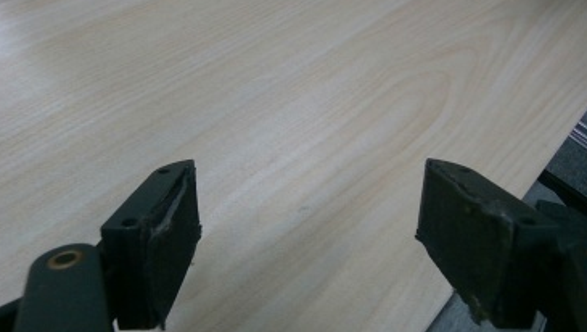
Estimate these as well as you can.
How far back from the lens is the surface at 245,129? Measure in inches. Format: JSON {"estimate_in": 5.8}
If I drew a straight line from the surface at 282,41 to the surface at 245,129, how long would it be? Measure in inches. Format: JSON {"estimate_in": 2.3}
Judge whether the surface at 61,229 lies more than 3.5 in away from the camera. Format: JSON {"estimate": true}
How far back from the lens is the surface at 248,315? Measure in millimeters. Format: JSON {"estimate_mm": 114}
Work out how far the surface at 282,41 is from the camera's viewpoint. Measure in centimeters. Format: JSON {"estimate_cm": 17.6}
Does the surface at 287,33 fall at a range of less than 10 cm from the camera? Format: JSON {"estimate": false}
